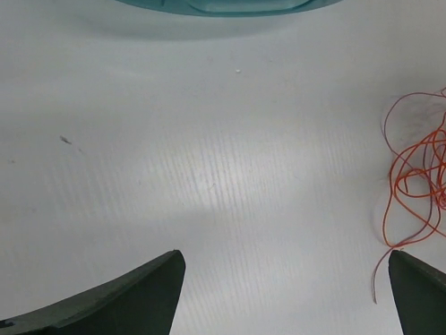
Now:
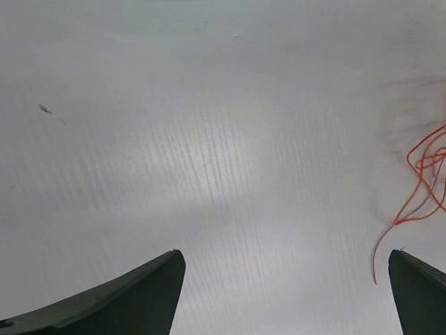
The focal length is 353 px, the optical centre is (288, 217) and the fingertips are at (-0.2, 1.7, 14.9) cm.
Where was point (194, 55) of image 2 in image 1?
[200, 90]
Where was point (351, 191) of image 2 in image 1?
[349, 214]
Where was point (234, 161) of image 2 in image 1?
[235, 185]
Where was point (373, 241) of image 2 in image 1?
[372, 263]
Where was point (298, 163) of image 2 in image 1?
[296, 187]
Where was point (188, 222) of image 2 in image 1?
[191, 240]
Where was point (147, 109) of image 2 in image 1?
[156, 139]
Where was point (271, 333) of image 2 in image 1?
out of view
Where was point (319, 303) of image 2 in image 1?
[317, 320]
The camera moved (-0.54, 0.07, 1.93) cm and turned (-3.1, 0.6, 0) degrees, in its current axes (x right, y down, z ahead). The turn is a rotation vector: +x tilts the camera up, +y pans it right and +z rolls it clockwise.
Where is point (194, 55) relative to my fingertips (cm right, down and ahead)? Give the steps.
Same point in image 1: (200, 90)
Lens distortion: small
Without the rotation = (200, 90) rotated by (3.1, -0.6, 0) degrees = (194, 68)
Parallax in y = 68 − 55 = 13 px
Pixels from centre = 68 − 217 = -149 px
Depth = (focal length × move down − pixels from centre × move ahead) ÷ parallax = (353 × 0.07 − (-149) × 1.93) ÷ 13 = (24.71 − (-287.57)) ÷ 13 = 312.28 ÷ 13 = 24.0 cm
Right of the camera ≈ -6.5 cm
Down from the camera ≈ -11.2 cm
Offset = (right, down, depth) − fingertips = (-6.5, -11.2, 24.0) − (-0.2, 1.7, 14.9) = (-6.3, -12.9, 9.1) cm
Would the fingertips close on that exact spot? no
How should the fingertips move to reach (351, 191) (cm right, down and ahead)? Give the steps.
Same point in image 1: (349, 214)
Lens distortion: small
Without the rotation = (349, 214) rotated by (3.1, -0.6, 0) degrees = (345, 195)
Parallax in x = 345 − 351 = -6 px, too small to triangulate
Depth ≈ 31.6 cm
Right of the camera = (x − centre x) × depth ÷ focal length = (351 − 288) × 31.6 ÷ 353 = 5.6 cm
Down from the camera = (y − centre y) × depth ÷ focal length = (191 − 217) × 31.6 ÷ 353 = -2.3 cm
Offset = (right, down, depth) − fingertips = (5.6, -2.3, 31.6) − (-0.2, 1.7, 14.9) = (5.8, -4.0, 16.7) cm
Would the fingertips close on that exact spot? no
